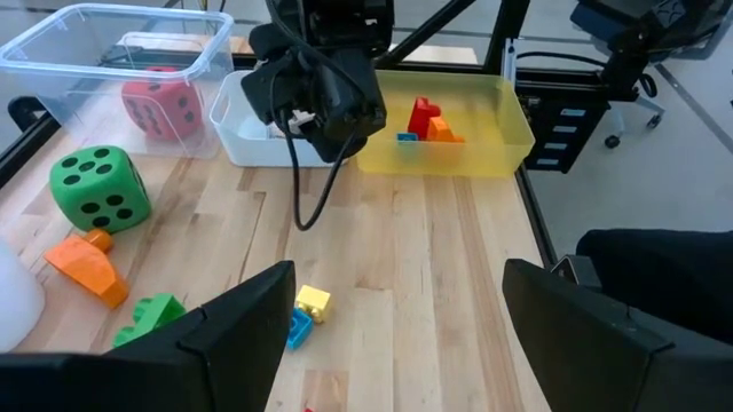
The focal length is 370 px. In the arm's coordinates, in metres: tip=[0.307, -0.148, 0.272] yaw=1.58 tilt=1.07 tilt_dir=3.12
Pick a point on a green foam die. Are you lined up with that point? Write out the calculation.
Green foam die: pixel (100, 188)
Spot straight below the gripper: below the image
Error right in the image ≈ -0.303 m
Error up in the image ≈ 0.232 m
Image right, in the arm's axes = (cos(yaw), sin(yaw)) = (cos(1.58), sin(1.58)) = (-0.009, 1.000)
Image up, in the arm's axes = (-sin(yaw), cos(yaw)) = (-1.000, -0.009)
Move = error right × image right + error up × image up = -0.303 × (-0.009, 1.000) + 0.232 × (-1.000, -0.009) = (-0.229, -0.305) m
Goal = tip + move = (0.307, -0.148) + (-0.229, -0.305) = (0.078, -0.453) m
Length of the move = √((-0.229)² + (-0.305)²) = 0.381 m
Lined up (within 0.02 m)? 0.381 ≥ 0.02, so no
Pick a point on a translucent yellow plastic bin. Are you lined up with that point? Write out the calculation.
Translucent yellow plastic bin: pixel (503, 149)
Spot straight below the gripper: below the image
Error right in the image ≈ 0.185 m
Error up in the image ≈ 0.340 m
Image right, in the arm's axes = (cos(yaw), sin(yaw)) = (cos(1.58), sin(1.58)) = (-0.009, 1.000)
Image up, in the arm's axes = (-sin(yaw), cos(yaw)) = (-1.000, -0.009)
Move = error right × image right + error up × image up = 0.185 × (-0.009, 1.000) + 0.340 × (-1.000, -0.009) = (-0.342, 0.182) m
Goal = tip + move = (0.307, -0.148) + (-0.342, 0.182) = (-0.035, 0.034) m
Length of the move = √((-0.342)² + 0.182²) = 0.387 m
Lined up (within 0.02 m)? 0.387 ≥ 0.02, so no
